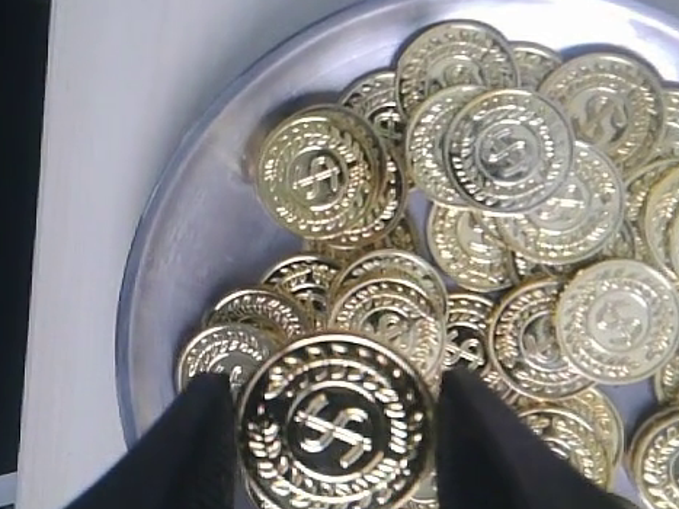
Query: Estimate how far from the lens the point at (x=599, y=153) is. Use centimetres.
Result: It's 19.3 centimetres away.
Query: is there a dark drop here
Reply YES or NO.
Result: NO
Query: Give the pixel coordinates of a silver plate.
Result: (x=173, y=271)
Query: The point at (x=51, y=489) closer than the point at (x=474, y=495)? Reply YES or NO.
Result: NO
